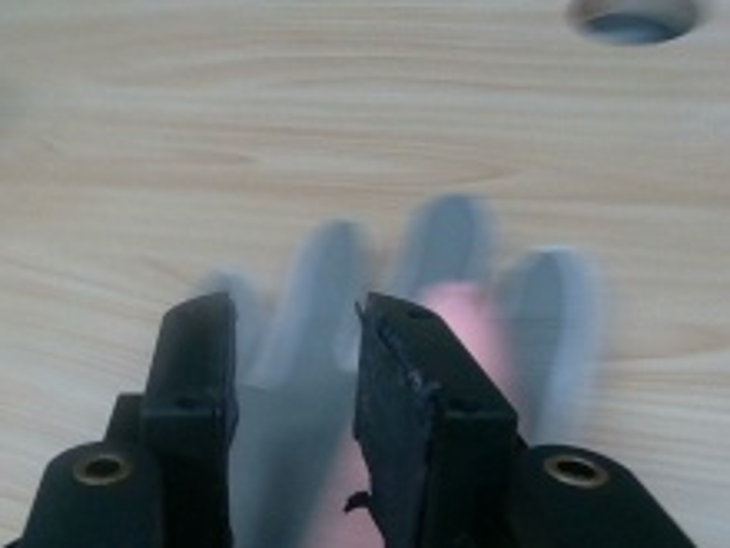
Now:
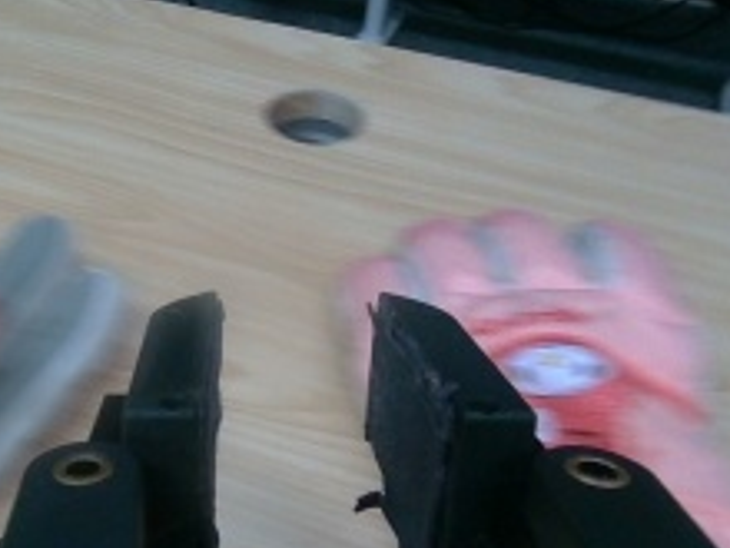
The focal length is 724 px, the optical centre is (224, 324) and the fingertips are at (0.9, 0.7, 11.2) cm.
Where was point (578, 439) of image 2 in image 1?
out of view
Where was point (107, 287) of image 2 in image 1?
[575, 267]
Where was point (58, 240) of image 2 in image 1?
[477, 223]
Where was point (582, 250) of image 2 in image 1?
out of view
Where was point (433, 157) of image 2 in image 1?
out of view
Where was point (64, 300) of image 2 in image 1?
[524, 293]
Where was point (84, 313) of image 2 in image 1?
[566, 303]
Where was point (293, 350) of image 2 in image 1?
out of view
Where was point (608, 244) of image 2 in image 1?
out of view
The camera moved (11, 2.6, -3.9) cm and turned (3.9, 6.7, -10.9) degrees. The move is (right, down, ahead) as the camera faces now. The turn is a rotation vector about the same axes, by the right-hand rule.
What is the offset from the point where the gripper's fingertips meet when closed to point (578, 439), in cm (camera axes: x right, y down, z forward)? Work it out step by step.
Same point in image 1: out of view, so can't triangulate
Depth by eye ≈ 18.6 cm
Right of the camera = (x − centre x) × depth ÷ focal length = (578 − 224) × 18.6 ÷ 724 = 9.1 cm
Down from the camera = (y − centre y) × depth ÷ focal length = (439 − 324) × 18.6 ÷ 724 = 3.0 cm
Offset = (right, down, depth) − fingertips = (9.1, 3.0, 18.6) − (0.9, 0.7, 11.2) = (8.2, 2.3, 7.4) cm
Between the fingers? no
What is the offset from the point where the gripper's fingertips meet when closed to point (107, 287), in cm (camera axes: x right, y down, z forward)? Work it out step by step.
Same point in image 1: (575, 267)
Lens distortion: small
Without the rotation = (575, 267) rotated by (-3.9, -6.7, 10.9) degrees = (476, 374)
Parallax in x = 476 − 107 = 369 px
Pixels from centre = 476 − 224 = 252 px
Depth = (focal length × move right − pixels from centre × move ahead) ÷ parallax = (724 × 11 − 252 × (-3.9)) ÷ 369 = (7964 − (-982.8)) ÷ 369 = 8946.8 ÷ 369 = 24.2 cm
Right of the camera = (x − centre x) × depth ÷ focal length = (107 − 224) × 24.2 ÷ 724 = -3.9 cm
Down from the camera = (y − centre y) × depth ÷ focal length = (287 − 324) × 24.2 ÷ 724 = -1.2 cm
Offset = (right, down, depth) − fingertips = (-3.9, -1.2, 24.2) − (0.9, 0.7, 11.2) = (-4.8, -1.9, 13.0) cm
Between the fingers? no
